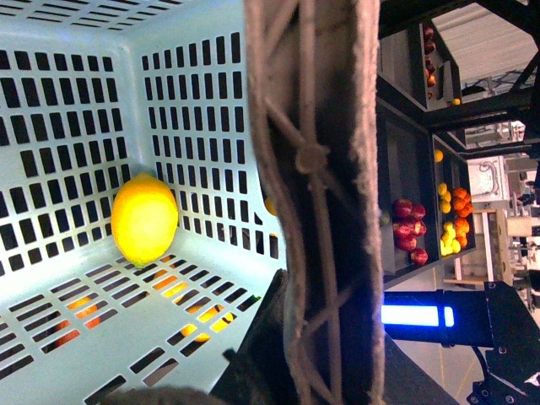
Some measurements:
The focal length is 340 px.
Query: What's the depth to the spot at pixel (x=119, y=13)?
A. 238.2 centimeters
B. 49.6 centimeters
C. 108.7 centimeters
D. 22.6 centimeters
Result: D
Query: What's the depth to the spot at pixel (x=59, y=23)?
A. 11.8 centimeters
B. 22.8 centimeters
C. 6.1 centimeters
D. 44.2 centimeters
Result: B
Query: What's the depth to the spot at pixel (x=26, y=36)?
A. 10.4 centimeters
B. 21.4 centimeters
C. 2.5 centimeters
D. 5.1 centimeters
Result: B
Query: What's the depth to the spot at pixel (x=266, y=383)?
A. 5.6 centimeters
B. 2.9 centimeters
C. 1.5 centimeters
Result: A
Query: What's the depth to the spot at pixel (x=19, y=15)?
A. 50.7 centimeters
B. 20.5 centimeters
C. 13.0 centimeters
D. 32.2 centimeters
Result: B
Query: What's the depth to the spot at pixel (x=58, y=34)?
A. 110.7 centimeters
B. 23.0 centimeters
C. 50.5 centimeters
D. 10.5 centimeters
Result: B
